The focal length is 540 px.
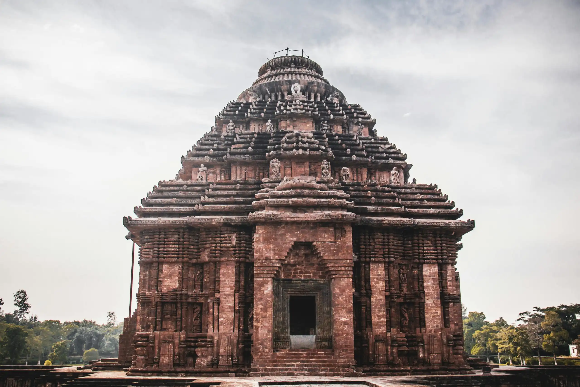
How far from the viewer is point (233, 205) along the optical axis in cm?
1919

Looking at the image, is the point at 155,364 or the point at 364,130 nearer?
the point at 155,364

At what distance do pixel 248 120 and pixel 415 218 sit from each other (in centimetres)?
1046

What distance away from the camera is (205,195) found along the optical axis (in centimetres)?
1959

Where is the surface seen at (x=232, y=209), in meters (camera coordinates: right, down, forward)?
(-2.04, 0.56, 18.91)

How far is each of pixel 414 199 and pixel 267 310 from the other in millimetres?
7261

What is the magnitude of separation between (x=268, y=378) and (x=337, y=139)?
11.6m

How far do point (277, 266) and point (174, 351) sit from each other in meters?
4.39

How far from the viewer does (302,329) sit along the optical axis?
20.7 m

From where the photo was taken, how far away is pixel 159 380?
15.8 m

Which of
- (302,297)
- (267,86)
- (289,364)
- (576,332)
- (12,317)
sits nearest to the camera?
(289,364)

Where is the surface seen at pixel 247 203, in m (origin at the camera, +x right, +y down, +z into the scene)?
(-1.53, 0.37, 19.38)

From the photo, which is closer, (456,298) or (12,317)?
(456,298)

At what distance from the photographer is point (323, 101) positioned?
92.6 ft

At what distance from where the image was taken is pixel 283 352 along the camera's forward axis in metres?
16.8

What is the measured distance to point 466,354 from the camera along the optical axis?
65.1 ft

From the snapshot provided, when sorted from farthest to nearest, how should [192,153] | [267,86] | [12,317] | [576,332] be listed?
1. [12,317]
2. [576,332]
3. [267,86]
4. [192,153]

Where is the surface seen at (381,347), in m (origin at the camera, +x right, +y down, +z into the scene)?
(3.04, 5.09, 17.77)

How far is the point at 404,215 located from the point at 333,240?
3179 mm

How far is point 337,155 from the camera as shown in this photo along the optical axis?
75.5ft

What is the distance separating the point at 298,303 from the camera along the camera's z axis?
20.6 meters

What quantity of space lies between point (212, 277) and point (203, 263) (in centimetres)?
63

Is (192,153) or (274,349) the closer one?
(274,349)
